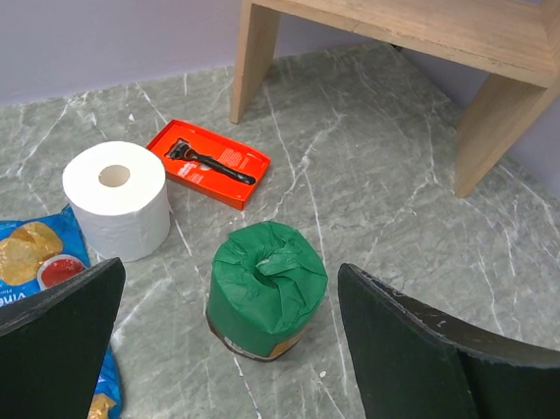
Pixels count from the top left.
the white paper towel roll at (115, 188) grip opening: 0.11 m
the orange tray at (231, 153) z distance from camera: 0.59 m
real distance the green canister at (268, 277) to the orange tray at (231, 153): 0.28 m
